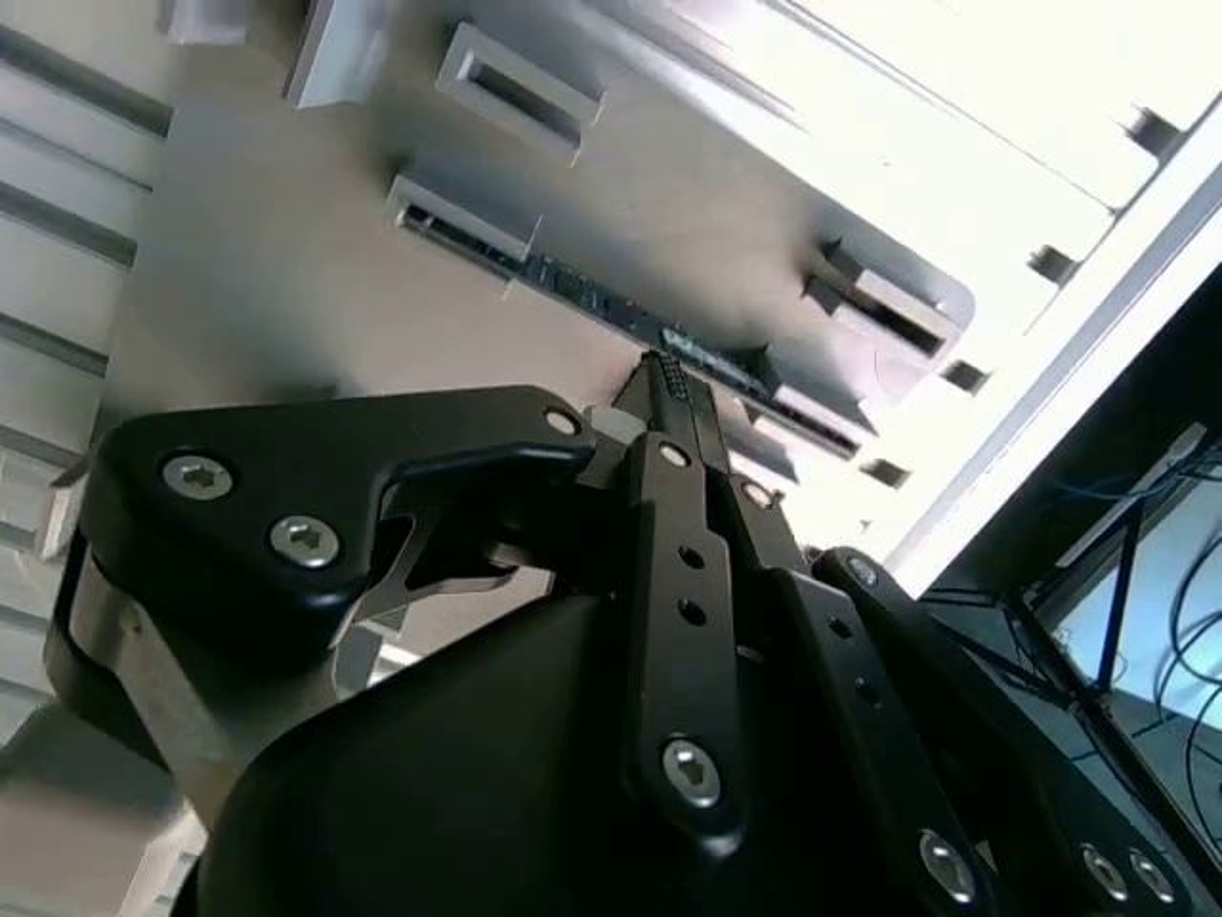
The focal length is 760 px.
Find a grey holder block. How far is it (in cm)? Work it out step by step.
Location: (485, 77)
Opposite edges: (447, 54), (582, 133)
Span in pixels = sqrt((582 - 447)^2 + (133 - 54)^2) = 156 px
Physical span: about 3.4 cm
Depth = focal length * physical span / span in pixels = 760 * 3.4 / 156 = 16.6 cm
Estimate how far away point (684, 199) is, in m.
0.202
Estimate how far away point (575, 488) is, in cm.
11.9
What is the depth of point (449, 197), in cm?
18.6
